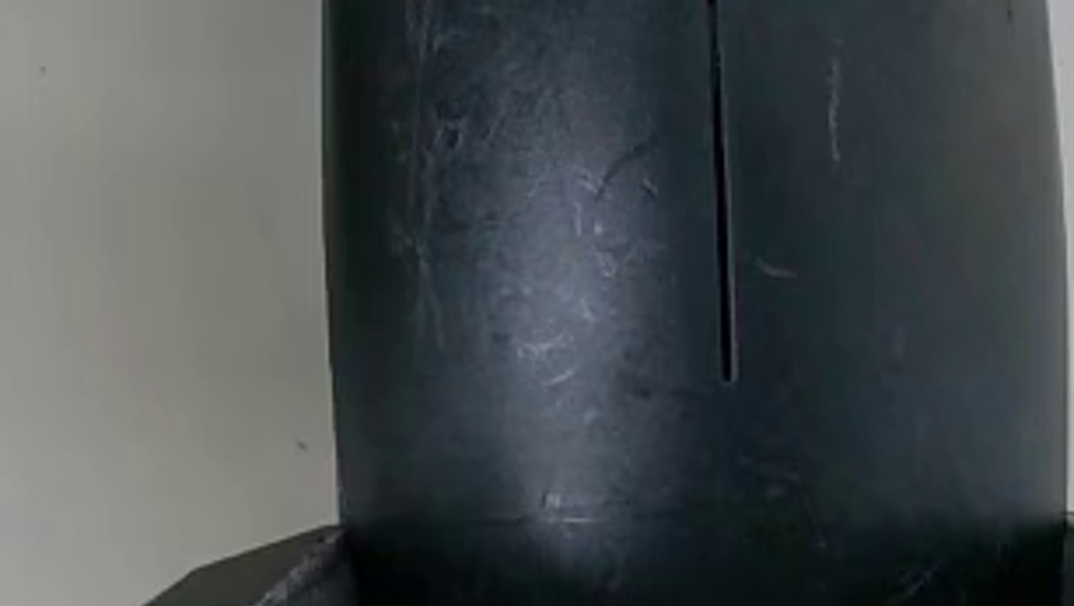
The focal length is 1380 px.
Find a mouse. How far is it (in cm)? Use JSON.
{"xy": [694, 187], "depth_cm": 9.4}
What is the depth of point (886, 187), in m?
0.098
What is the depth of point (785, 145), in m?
0.095
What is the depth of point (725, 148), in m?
0.095
